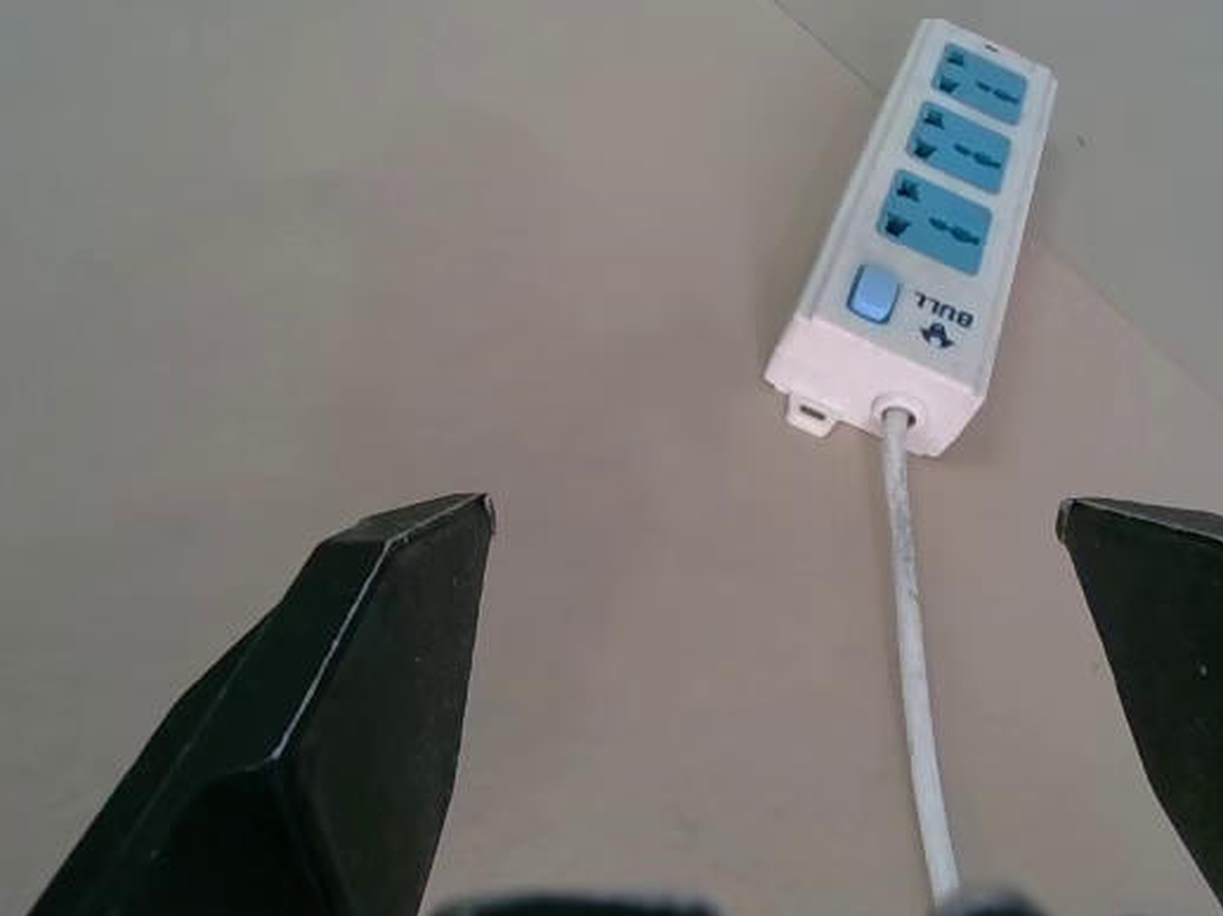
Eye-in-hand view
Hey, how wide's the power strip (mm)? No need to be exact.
56 millimetres

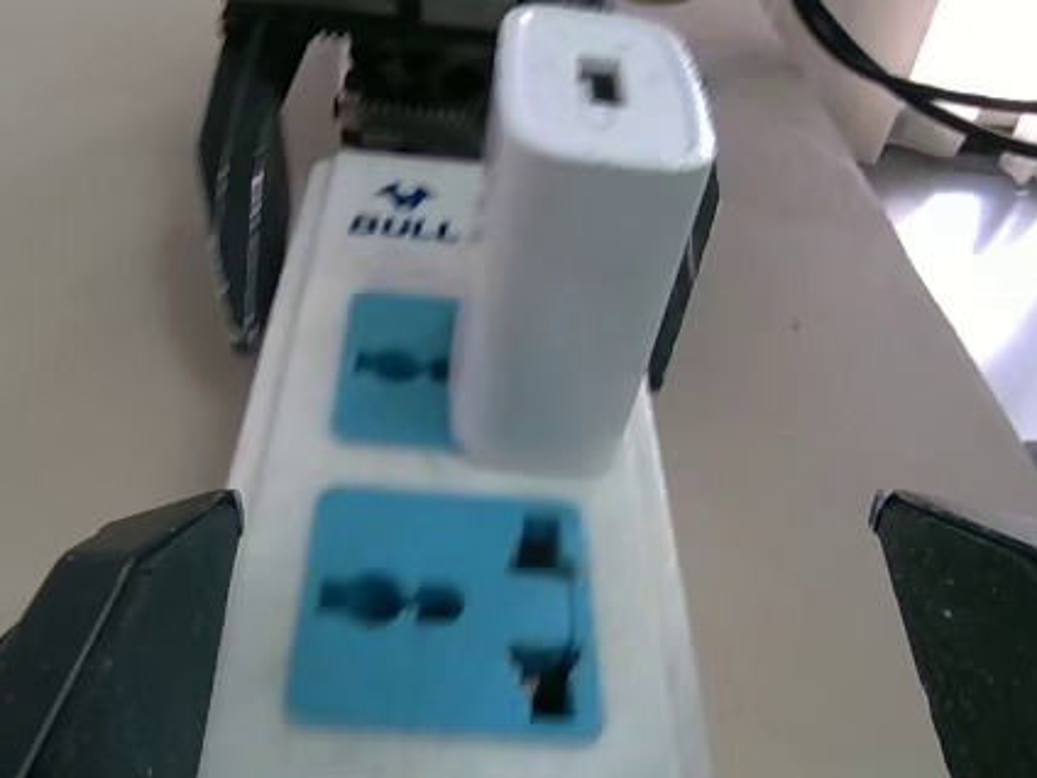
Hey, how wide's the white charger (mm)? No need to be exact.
23 millimetres

